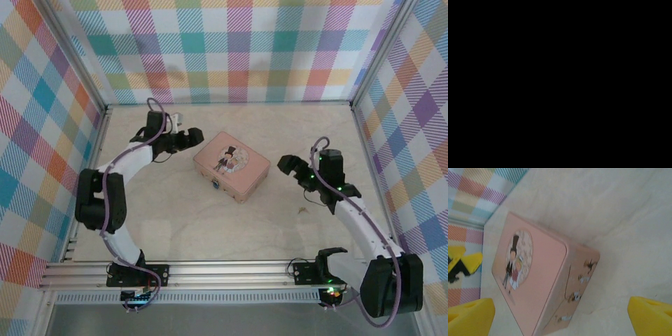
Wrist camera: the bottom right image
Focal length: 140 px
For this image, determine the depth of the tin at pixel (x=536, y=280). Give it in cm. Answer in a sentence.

Seen from the camera, the tin at pixel (x=536, y=280) lies at a depth of 22.5 centimetres.

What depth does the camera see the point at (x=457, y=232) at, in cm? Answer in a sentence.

The z-distance from the camera to the point at (x=457, y=232) is 77.6 centimetres.

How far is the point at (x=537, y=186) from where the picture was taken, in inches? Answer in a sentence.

The point at (x=537, y=186) has a depth from the camera of 16.7 inches.

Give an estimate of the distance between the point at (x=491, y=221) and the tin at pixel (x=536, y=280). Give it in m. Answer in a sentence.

Measured point to point, the point at (x=491, y=221) and the tin at pixel (x=536, y=280) are 0.627 metres apart.

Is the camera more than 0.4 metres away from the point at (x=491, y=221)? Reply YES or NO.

YES

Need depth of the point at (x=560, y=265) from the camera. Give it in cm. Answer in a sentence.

Seen from the camera, the point at (x=560, y=265) lies at a depth of 19.0 centimetres.

